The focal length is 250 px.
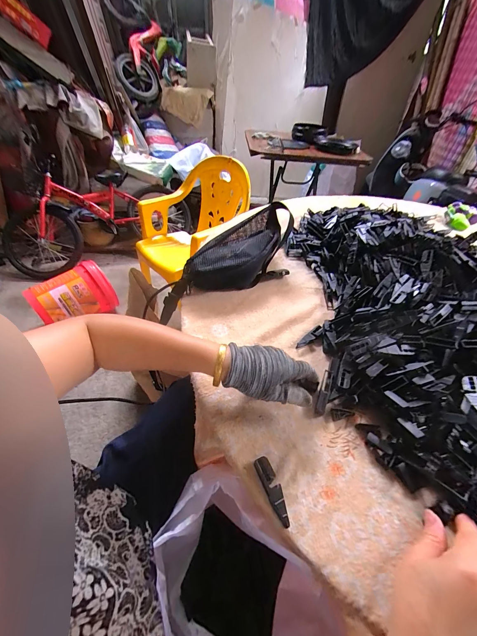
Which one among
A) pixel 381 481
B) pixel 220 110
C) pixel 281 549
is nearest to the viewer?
pixel 381 481

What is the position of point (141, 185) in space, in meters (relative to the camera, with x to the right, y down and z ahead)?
(-0.653, -0.892, 1.709)

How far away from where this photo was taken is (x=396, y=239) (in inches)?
20.31

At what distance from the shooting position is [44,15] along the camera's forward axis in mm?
973

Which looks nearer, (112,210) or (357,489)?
(357,489)

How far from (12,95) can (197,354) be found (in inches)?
67.07

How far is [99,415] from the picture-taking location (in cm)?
106.5

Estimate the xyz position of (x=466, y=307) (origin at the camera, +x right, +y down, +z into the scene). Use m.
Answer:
(0.355, -0.016, 0.395)

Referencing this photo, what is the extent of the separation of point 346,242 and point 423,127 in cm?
235.0

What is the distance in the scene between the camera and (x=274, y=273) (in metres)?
0.54

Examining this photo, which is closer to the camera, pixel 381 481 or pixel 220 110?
pixel 381 481

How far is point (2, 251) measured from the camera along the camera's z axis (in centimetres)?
162.6

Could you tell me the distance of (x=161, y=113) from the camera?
6.459 feet

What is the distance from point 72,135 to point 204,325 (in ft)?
5.54

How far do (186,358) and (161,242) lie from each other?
118.5cm

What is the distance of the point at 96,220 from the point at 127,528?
1794 millimetres

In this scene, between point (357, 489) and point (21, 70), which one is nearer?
point (357, 489)

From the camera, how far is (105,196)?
63.40 inches

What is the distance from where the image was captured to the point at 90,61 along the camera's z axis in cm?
112.7

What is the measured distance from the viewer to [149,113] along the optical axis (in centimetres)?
183.0

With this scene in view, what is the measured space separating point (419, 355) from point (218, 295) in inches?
13.51

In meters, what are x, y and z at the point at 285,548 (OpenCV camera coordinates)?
(0.070, 0.346, 0.381)

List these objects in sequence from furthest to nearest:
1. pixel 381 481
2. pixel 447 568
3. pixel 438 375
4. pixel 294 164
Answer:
pixel 294 164 > pixel 438 375 > pixel 381 481 > pixel 447 568
